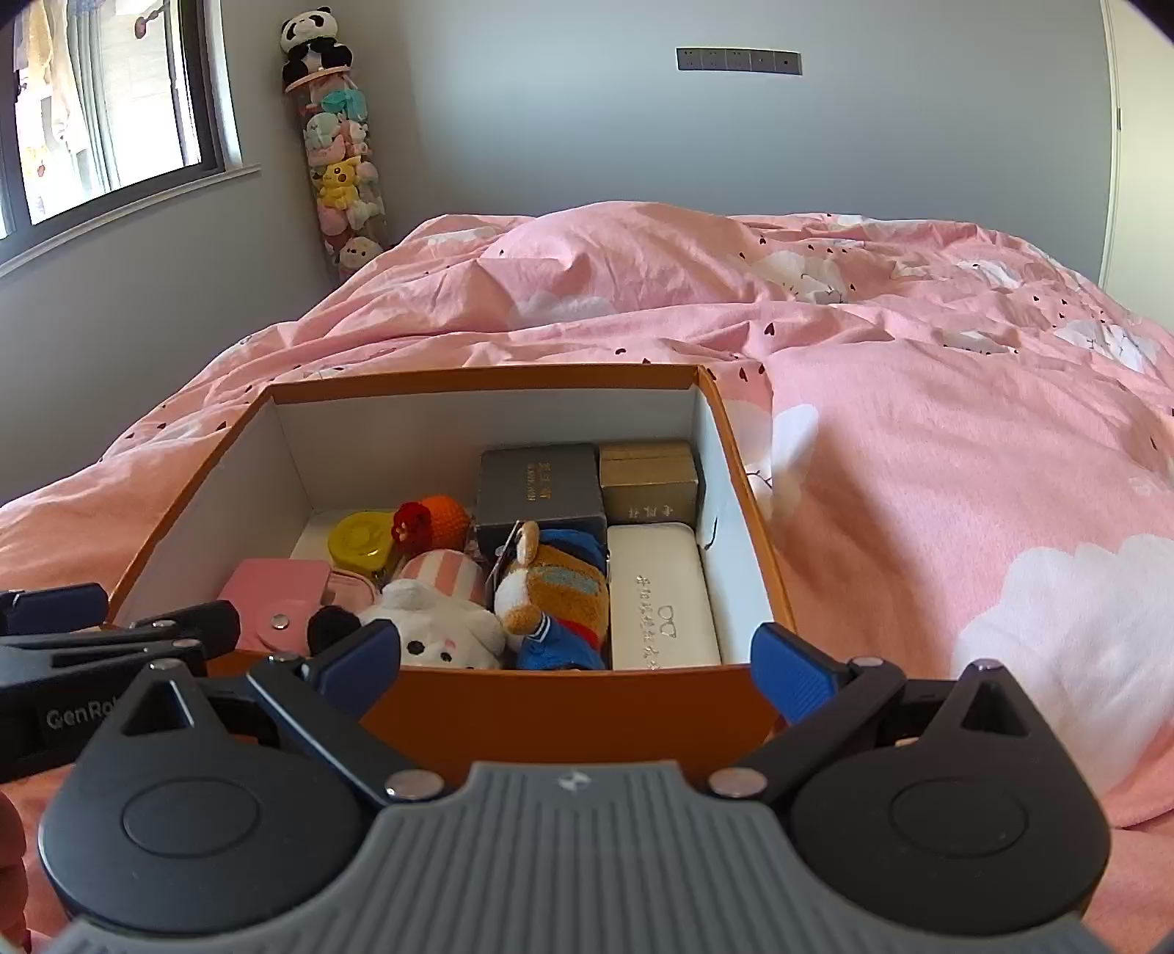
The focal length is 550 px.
0.089 m wide hole, the gold box at pixel x=649, y=476 pass or not
(Y/N)
Y
For this image, determine the depth of the gold box at pixel x=649, y=476. (Unit: metres) Roughly is fine. Tell me briefly.
0.33 m, roughly.
Which object, the grey box at pixel x=539, y=483 or the orange box at pixel x=558, y=707, has more distance to the camera? Answer in a sentence.
That's the grey box.
What's the camera's distance to the pink bedspread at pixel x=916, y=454 (metres)? Roughly is fine. Tell me briefly.
Maybe 0.26 m.
